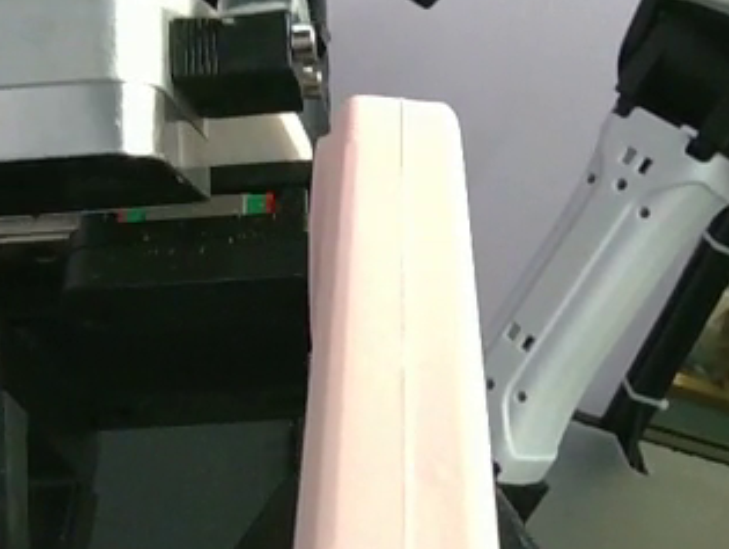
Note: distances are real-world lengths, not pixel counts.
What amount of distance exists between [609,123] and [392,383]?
0.395m

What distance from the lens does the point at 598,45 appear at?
28.23 inches

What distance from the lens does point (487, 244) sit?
791mm

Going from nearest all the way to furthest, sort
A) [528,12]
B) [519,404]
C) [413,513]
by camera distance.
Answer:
[413,513] < [519,404] < [528,12]

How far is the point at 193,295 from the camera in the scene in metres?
0.167

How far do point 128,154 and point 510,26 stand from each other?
0.633m

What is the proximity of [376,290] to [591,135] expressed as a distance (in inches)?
27.82

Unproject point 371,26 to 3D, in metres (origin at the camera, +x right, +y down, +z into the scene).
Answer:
(0.005, -0.192, 0.693)

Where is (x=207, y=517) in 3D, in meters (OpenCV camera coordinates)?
(-0.100, 0.153, 0.591)

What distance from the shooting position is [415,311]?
80mm

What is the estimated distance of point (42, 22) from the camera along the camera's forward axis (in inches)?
4.48

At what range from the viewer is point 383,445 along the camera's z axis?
71 millimetres

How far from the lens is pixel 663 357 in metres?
0.834

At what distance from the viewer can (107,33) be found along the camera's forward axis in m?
0.114

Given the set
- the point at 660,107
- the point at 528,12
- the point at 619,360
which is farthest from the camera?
the point at 619,360

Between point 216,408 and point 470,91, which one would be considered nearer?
point 216,408

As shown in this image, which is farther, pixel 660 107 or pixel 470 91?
pixel 470 91

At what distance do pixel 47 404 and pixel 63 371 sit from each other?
0.011m

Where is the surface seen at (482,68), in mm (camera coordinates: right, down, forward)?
(95, -165, 719)

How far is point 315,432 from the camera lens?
0.073m

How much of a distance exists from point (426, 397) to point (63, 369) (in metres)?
0.135

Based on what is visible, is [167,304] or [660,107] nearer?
[167,304]

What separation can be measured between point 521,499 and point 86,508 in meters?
0.324
